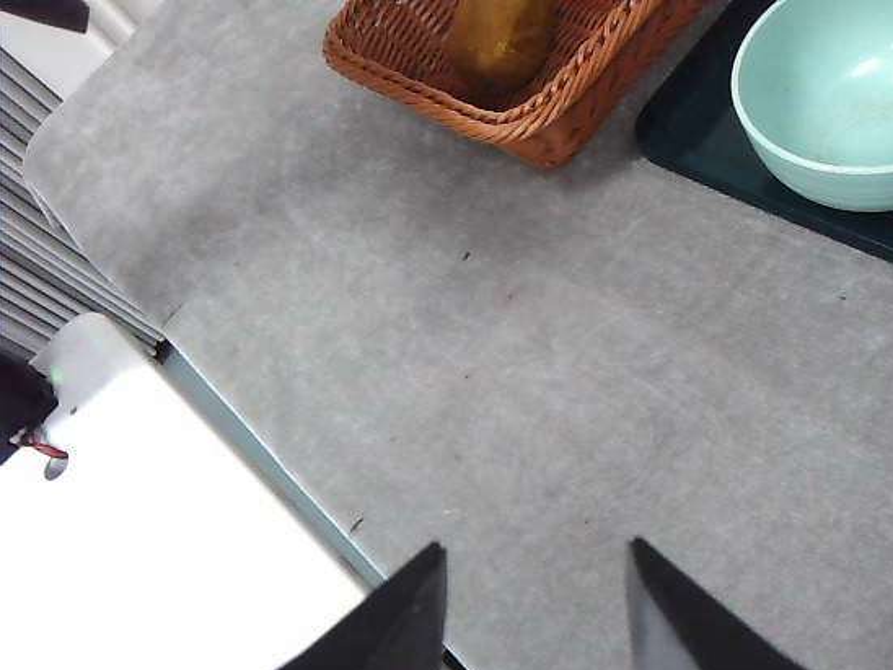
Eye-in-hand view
Operator: How far am I from the yellowish fruit, measured at the fingertips? (Unit: cm)
Robot: 35.8 cm
